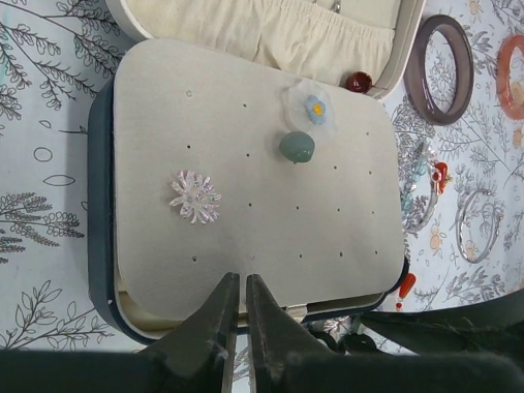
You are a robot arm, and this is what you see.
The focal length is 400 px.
If the grey-blue bead near (297, 146) and the sparkly flower near (197, 198) traded places, would the grey-blue bead near (297, 146) then be on the right or left of the sparkly flower near (197, 198) in the photo?
Left.

If the image is turned a quarter turn counterclockwise, does the grey-blue bead near (297, 146) end up lower or higher than the sparkly flower near (197, 198)?
Higher.

